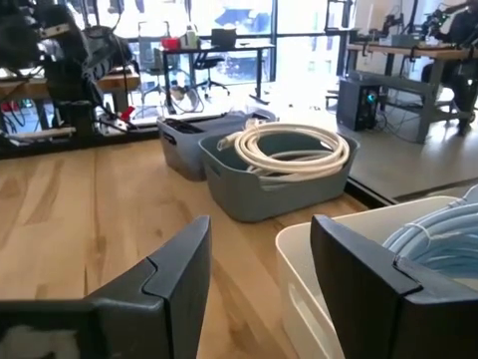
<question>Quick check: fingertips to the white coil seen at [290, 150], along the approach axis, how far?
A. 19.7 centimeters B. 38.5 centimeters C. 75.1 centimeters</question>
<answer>B</answer>
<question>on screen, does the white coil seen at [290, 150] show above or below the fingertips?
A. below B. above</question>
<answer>B</answer>
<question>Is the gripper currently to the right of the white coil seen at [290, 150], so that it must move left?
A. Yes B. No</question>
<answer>B</answer>
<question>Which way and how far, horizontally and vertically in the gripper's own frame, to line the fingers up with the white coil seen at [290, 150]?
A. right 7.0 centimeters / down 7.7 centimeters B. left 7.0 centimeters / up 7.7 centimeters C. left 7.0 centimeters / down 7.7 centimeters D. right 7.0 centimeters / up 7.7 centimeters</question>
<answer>A</answer>
